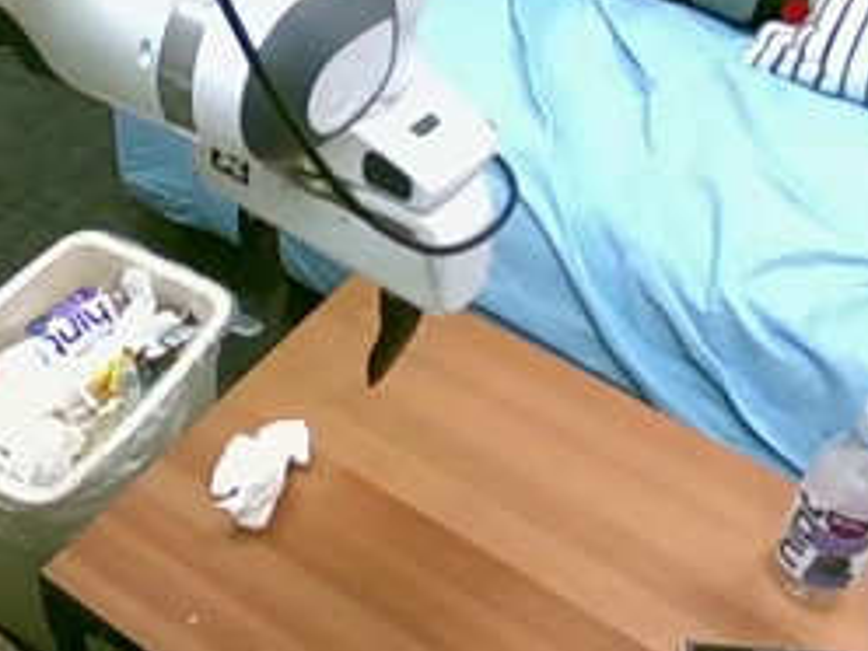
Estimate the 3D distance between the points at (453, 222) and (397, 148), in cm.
5.0
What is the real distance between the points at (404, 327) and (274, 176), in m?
0.118
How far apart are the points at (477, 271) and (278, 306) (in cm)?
17.6
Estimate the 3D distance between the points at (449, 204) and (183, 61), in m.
0.183
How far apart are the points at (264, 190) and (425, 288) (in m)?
0.120
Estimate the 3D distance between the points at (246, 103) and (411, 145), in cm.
13.6
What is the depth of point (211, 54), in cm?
60.1
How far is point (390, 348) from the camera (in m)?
0.822
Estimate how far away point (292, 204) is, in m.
0.801
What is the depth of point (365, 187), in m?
0.732
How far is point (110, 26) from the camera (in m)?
0.626
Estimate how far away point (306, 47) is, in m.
0.596
